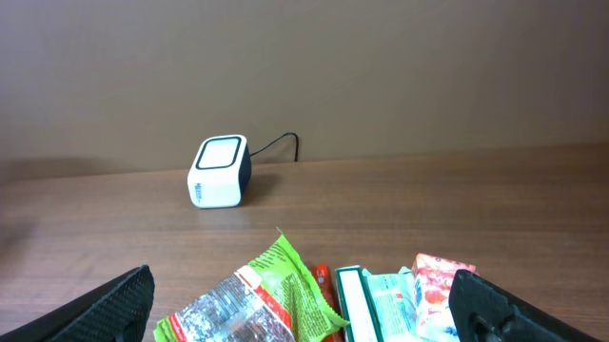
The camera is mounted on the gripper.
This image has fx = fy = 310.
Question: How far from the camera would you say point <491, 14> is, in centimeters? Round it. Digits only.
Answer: 48

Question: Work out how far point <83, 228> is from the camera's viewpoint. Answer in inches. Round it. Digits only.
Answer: 20

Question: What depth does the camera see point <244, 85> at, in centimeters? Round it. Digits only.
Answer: 59

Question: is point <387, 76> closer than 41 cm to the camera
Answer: nope

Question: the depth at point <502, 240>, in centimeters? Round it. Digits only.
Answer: 36

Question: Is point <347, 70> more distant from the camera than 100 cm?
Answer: nope

